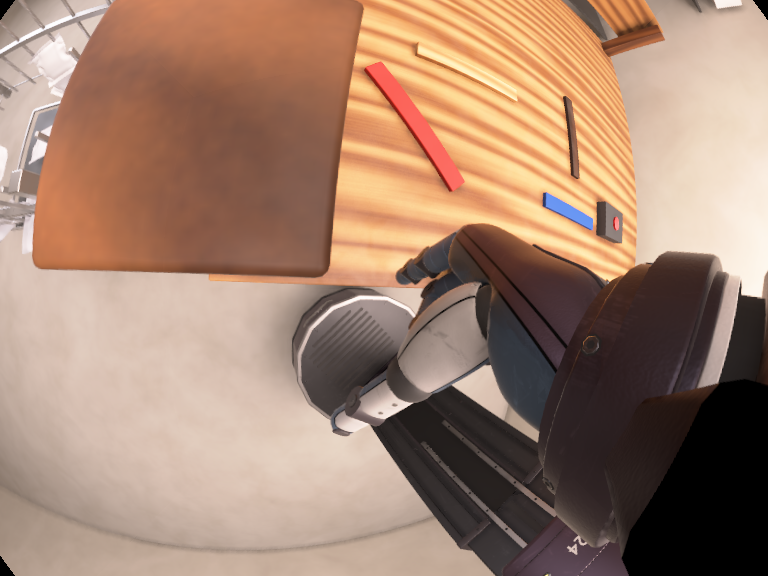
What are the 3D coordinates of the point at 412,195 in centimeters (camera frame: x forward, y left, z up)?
(36.5, -3.8, 12.5)

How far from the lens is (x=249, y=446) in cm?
108.5

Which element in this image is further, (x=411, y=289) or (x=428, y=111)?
(x=411, y=289)

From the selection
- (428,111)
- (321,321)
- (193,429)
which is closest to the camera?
(428,111)

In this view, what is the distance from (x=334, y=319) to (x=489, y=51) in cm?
86.3

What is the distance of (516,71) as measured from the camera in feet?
1.370

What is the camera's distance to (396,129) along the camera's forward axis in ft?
1.126

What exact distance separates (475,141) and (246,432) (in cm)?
137.1

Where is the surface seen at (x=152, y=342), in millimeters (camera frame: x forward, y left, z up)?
(877, 958, -225)

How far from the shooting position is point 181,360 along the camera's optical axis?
0.936 meters

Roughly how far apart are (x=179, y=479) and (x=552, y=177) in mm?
1915

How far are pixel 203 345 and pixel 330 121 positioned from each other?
1.214 meters

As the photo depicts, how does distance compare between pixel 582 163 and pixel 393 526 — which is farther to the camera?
pixel 393 526

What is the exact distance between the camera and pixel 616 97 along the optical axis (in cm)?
63.3

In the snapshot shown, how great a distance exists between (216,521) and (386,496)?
1.071 meters

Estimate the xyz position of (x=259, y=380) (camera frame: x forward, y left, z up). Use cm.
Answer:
(107.9, 53.1, -39.4)

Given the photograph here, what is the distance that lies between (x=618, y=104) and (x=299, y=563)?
2.860 m

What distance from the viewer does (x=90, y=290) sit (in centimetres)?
72.8

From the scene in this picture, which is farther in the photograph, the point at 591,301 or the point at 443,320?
the point at 443,320

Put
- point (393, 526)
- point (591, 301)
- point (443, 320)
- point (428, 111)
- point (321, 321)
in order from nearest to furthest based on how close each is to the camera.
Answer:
1. point (591, 301)
2. point (443, 320)
3. point (428, 111)
4. point (321, 321)
5. point (393, 526)

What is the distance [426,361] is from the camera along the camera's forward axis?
8.2 cm

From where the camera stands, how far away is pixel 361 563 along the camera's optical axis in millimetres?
1189

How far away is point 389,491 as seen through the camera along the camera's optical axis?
1.438 metres
